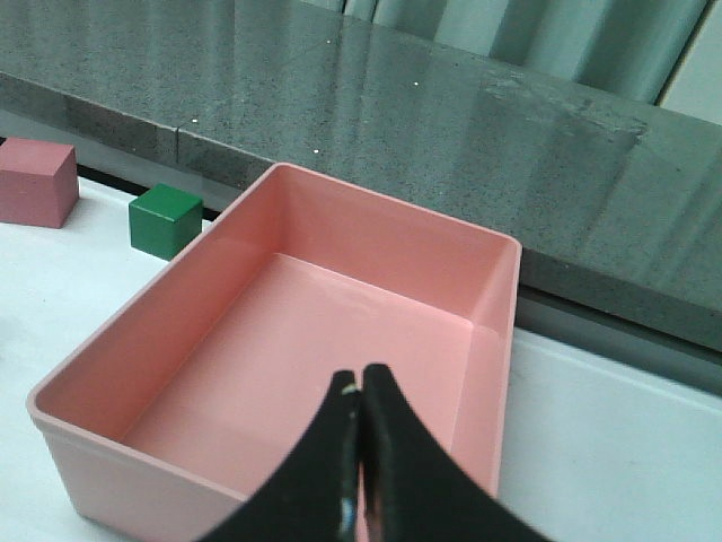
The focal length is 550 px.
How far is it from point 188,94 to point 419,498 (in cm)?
62.4

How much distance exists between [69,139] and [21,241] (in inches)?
5.34

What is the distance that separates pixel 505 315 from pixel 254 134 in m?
0.32

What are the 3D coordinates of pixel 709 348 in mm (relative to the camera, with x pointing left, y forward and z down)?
(-334, 533, 86)

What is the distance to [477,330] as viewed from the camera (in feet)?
1.70

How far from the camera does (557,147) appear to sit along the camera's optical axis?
29.21 inches

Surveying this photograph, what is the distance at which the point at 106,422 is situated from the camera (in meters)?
0.35

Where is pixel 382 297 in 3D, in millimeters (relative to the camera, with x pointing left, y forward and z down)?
(-26, 554, 40)

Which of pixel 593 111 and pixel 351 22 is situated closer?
pixel 593 111

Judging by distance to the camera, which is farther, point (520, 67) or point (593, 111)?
point (520, 67)

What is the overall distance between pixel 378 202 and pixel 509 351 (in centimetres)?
19.2

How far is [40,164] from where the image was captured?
1.697 ft

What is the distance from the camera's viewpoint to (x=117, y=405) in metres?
0.36

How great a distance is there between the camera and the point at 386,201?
1.672 feet

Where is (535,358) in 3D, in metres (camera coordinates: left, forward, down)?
(-0.170, 0.534, 0.096)

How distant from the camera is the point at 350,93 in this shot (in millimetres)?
738

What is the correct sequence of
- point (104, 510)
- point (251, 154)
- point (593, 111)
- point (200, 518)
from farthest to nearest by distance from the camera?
point (593, 111), point (251, 154), point (104, 510), point (200, 518)

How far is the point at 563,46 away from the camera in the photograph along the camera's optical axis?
1036mm

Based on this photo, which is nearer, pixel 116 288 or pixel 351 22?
pixel 116 288

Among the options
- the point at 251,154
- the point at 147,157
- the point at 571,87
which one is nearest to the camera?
the point at 251,154

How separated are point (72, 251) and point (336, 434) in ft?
1.68

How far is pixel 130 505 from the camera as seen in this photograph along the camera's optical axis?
0.987ft

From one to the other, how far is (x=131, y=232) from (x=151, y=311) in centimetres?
19.5
